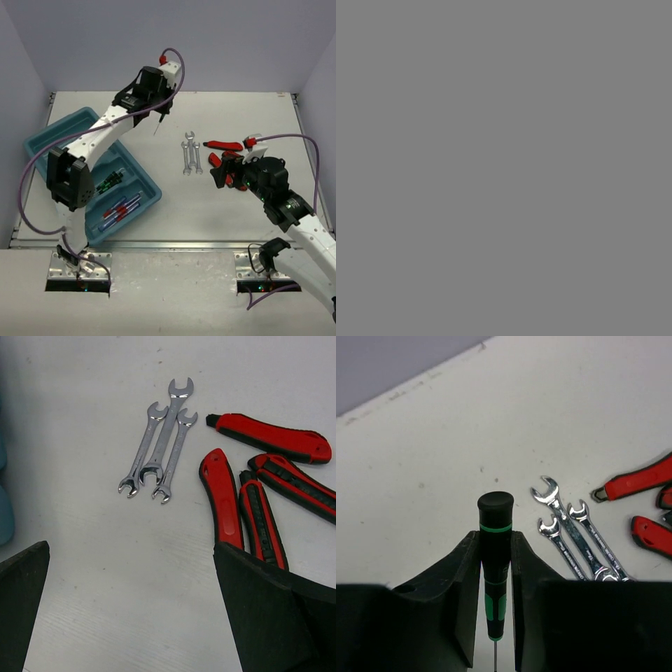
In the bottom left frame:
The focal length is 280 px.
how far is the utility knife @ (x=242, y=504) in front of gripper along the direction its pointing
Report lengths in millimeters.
136 millimeters along the approach axis.
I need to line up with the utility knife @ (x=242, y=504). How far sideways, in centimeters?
13.3 centimeters to the right or so.
